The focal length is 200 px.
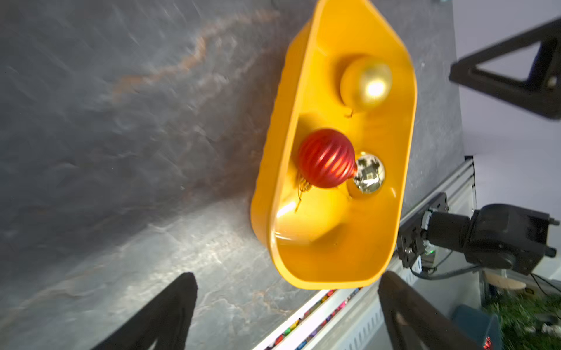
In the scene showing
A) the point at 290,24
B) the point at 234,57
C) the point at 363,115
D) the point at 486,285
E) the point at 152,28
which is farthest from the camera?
the point at 486,285

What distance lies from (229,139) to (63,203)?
0.118 metres

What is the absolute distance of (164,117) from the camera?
15.5 cm

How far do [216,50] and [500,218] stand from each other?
421 mm

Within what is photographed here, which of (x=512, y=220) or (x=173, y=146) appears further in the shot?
(x=512, y=220)

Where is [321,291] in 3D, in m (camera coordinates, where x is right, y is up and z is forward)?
(0.049, -0.142, 0.251)

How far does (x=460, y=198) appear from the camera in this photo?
1.666 feet

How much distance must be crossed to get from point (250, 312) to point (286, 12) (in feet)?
0.978

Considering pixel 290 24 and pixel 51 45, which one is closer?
pixel 51 45

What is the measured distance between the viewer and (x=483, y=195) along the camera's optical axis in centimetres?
56.4

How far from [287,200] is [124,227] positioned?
5.54 inches

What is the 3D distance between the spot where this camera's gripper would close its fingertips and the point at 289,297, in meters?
0.153

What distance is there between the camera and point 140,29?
0.146 m

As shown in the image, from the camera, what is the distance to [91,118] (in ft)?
0.436

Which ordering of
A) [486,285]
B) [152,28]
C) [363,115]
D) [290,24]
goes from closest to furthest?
[152,28]
[290,24]
[363,115]
[486,285]

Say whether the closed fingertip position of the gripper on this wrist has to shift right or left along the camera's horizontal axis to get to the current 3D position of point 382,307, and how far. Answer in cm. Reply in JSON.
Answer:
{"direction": "right", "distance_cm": 4.7}

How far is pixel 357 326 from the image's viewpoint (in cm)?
28.9

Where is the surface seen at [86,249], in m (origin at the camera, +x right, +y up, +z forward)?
(-0.133, -0.049, 0.133)

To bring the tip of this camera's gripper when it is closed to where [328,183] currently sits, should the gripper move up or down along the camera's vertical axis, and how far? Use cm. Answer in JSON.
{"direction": "up", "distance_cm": 4.1}

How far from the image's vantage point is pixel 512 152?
19.29 inches

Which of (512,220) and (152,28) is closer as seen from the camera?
(152,28)

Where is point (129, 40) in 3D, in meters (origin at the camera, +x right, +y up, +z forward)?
(-0.112, 0.090, 0.143)

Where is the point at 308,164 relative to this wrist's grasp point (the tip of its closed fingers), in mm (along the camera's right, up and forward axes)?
(25, 57, 94)

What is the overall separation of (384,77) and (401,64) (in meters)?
0.027

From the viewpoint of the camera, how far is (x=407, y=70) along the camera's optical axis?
217 mm

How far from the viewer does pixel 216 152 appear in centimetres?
17.7

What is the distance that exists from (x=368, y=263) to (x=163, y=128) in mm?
228
